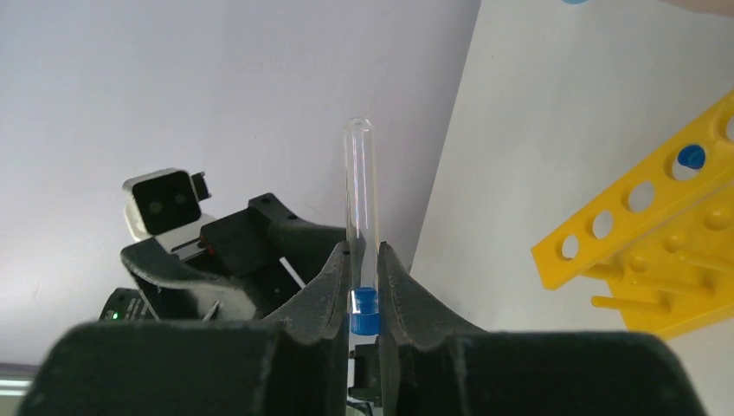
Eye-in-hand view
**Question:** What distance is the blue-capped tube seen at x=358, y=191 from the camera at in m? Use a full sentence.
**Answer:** The blue-capped tube seen at x=358, y=191 appears at a camera distance of 0.137 m.

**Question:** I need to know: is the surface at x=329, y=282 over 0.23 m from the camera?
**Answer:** no

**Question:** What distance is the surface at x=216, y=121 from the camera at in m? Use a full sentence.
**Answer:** Measured from the camera, the surface at x=216, y=121 is 0.679 m away.

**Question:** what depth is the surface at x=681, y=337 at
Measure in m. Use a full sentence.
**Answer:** The camera is separated from the surface at x=681, y=337 by 0.276 m.

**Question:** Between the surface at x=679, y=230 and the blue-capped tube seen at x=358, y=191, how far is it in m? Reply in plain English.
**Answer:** Straight-line distance, the blue-capped tube seen at x=358, y=191 to the surface at x=679, y=230: 0.280 m.

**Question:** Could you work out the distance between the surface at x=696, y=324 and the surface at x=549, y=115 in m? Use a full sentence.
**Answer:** The estimated distance from the surface at x=549, y=115 to the surface at x=696, y=324 is 0.278 m.

